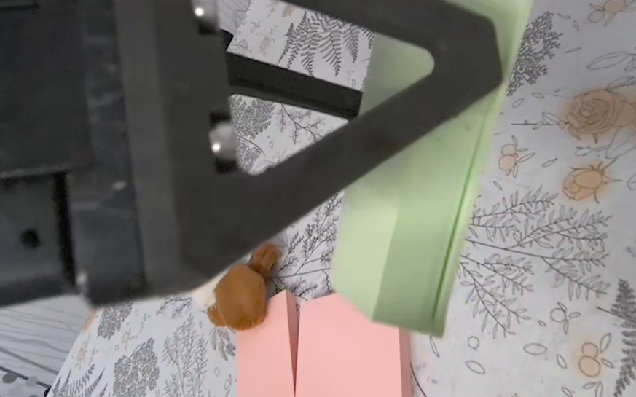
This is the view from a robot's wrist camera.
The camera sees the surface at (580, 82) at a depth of 26.7 cm.
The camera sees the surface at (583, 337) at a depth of 22.5 cm.
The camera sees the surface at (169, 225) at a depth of 7.6 cm.
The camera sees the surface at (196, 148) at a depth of 7.8 cm.
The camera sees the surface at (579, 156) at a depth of 25.4 cm.
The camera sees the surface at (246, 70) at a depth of 17.4 cm.
